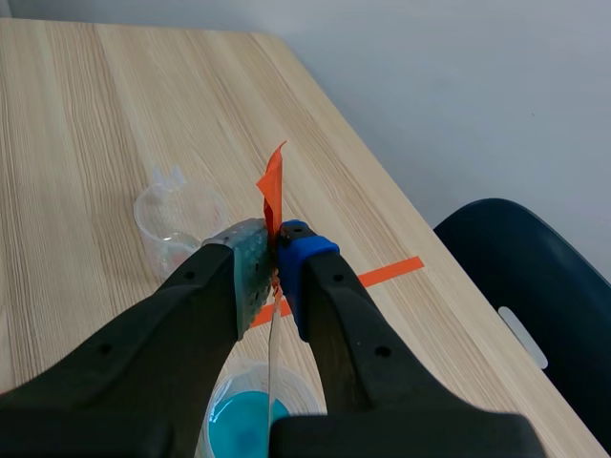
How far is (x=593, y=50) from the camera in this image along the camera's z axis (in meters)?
0.784

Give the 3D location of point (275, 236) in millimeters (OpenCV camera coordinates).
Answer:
(-12, 3, 125)

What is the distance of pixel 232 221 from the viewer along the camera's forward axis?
509 mm

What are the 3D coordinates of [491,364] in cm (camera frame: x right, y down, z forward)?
(23.7, 18.2, 48.7)

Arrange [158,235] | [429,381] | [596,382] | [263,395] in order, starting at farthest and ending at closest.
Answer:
[596,382], [158,235], [263,395], [429,381]

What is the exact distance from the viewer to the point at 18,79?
0.557 m

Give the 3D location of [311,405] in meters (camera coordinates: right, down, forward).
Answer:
(0.000, 0.188, 0.389)

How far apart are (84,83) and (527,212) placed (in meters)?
0.745

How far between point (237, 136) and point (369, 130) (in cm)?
51.6

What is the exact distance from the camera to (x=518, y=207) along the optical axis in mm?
601

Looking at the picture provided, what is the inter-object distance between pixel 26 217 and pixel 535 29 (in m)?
0.967

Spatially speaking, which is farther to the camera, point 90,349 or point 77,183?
point 77,183

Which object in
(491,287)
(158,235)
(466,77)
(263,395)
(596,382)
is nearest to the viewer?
(263,395)

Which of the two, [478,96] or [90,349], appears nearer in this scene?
[90,349]

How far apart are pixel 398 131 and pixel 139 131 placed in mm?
686

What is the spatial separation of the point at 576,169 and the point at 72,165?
1.163 meters

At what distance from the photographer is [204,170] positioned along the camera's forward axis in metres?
0.554

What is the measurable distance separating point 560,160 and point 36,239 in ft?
3.787

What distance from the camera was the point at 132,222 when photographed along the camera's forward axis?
1.518 ft

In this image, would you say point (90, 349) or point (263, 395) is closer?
point (90, 349)

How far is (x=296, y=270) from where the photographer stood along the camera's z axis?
10.6 cm

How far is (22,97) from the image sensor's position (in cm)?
53.8

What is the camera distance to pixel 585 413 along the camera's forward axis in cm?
50.9
